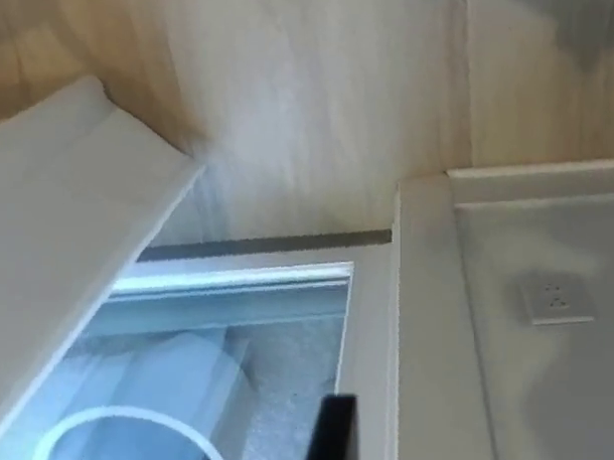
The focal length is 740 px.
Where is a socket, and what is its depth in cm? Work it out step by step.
Position in the image: (559, 301)
Opposite edges: (520, 297), (590, 297)
Span in pixels = 590 - 520 = 70 px
Physical span ≈ 8.0 cm
Distance = focal length × physical span / span in pixels = 740 × 8.0 / 70 = 84.6 cm
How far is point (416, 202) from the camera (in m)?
1.143
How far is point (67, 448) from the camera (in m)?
1.289
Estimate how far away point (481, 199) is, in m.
1.139
